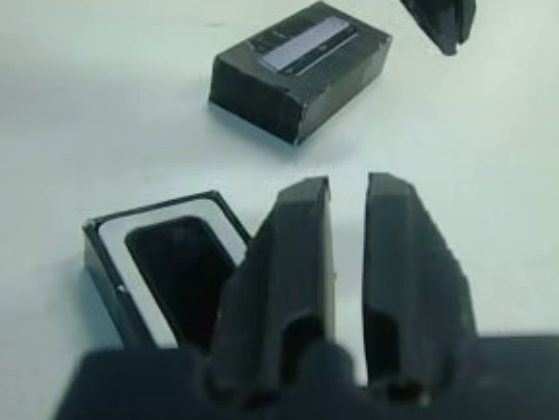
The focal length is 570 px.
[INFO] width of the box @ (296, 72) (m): 0.058
